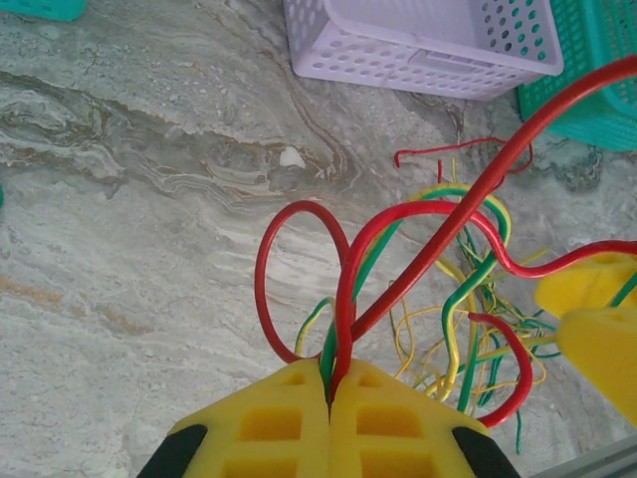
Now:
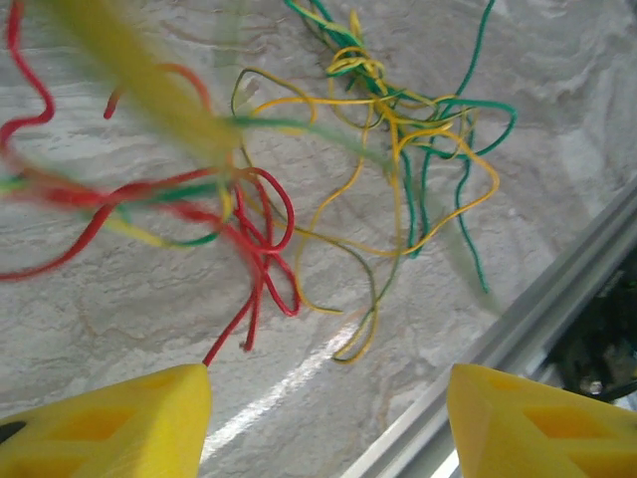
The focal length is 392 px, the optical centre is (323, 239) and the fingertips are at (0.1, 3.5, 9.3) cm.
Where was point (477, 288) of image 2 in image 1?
[513, 448]
